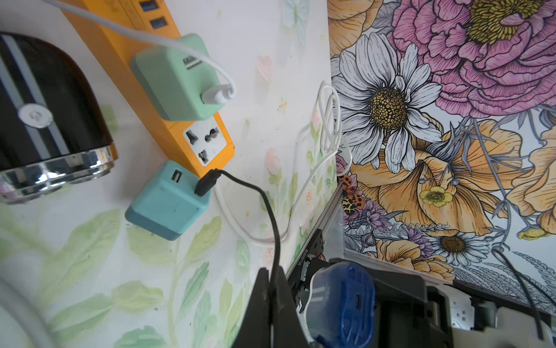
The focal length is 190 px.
point-to-point distance the point at 351,25–the teal adapter @ 168,201	556 mm
further back: the point at 133,324 or the teal adapter @ 168,201	The point at 133,324
the point at 175,207 ↔ the point at 461,181 distance	639 mm
distance from camera to the point at 175,207	142 mm
depth reading for the point at 463,246	538 mm
measured depth of the point at 461,181	482 mm
farther of the point at 351,25 and the point at 76,48	The point at 351,25
